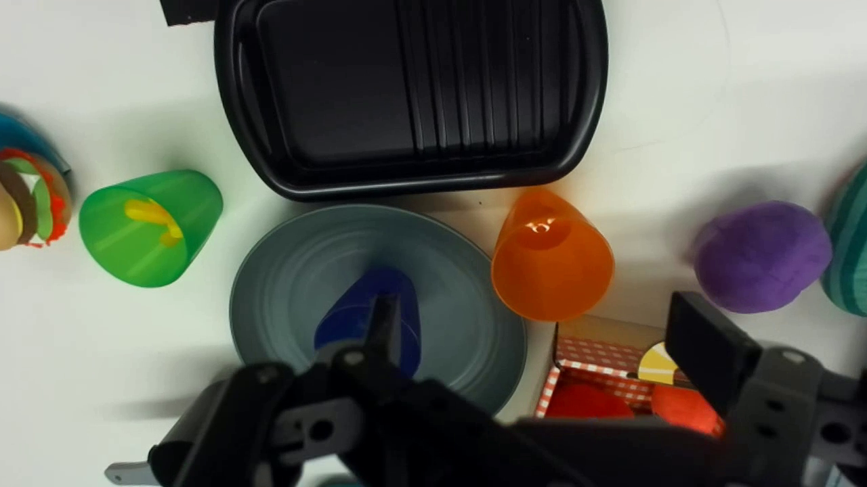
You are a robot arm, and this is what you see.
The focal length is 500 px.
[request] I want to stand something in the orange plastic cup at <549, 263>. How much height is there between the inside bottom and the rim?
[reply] 0.075 m
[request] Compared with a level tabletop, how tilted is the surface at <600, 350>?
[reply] 79 degrees
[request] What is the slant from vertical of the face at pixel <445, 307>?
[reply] 86 degrees
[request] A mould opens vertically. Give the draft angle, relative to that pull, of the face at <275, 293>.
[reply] 66 degrees
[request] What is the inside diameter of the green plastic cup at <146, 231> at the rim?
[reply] 0.074 m
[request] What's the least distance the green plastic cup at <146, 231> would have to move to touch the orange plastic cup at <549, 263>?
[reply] 0.205 m
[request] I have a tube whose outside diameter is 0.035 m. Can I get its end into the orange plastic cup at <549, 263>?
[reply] yes
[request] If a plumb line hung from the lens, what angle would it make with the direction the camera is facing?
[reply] 27 degrees
